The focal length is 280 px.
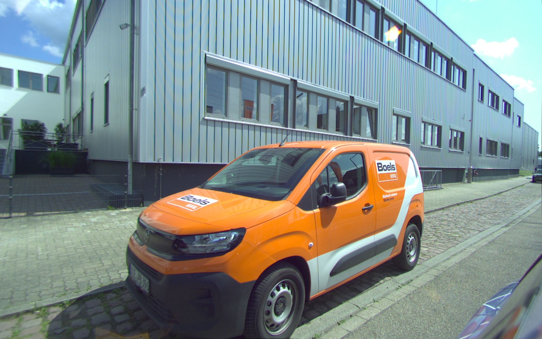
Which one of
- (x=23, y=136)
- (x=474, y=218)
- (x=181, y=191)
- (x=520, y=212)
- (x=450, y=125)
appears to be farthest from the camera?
(x=450, y=125)

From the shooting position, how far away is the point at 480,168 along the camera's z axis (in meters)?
26.9

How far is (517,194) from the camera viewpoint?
53.6 feet

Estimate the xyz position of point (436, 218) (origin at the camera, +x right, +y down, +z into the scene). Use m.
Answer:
(5.01, 1.49, 8.30)

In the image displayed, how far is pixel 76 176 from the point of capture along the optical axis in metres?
14.2

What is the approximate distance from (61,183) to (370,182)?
12.6m

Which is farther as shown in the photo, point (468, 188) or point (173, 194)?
point (468, 188)

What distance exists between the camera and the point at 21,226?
206 inches

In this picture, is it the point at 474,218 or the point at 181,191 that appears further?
the point at 474,218

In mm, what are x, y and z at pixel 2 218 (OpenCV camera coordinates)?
(-5343, 1015, 5653)

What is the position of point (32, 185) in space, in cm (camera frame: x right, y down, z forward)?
(-872, 70, 1040)

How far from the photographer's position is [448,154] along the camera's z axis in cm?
2047

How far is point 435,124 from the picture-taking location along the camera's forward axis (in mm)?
19201

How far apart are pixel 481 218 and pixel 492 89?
1078 inches

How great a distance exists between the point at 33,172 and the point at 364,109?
1687 centimetres

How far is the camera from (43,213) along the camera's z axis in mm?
6268

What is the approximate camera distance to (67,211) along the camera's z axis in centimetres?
656

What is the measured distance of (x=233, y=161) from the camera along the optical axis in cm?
385

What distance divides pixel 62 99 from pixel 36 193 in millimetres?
24150

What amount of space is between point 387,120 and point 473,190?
6942 millimetres

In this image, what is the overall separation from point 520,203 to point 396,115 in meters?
6.91

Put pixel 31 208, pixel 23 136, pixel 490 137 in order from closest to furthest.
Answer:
1. pixel 31 208
2. pixel 23 136
3. pixel 490 137

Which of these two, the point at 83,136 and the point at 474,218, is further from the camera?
the point at 83,136
